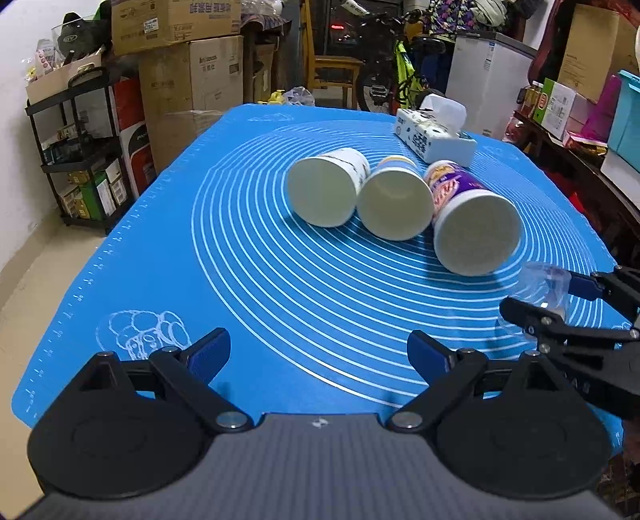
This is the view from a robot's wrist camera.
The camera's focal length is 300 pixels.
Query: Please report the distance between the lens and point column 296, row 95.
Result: That's 170.4 cm.
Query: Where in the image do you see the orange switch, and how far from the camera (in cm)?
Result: I'd need a view that shows the orange switch, and this one doesn't.
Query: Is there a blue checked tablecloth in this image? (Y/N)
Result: N
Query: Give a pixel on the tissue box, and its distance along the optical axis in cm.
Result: column 434, row 134, 39.0 cm
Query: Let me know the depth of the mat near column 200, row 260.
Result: It's roughly 24.2 cm from the lens.
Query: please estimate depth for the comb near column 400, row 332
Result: There isn't a comb in this view.
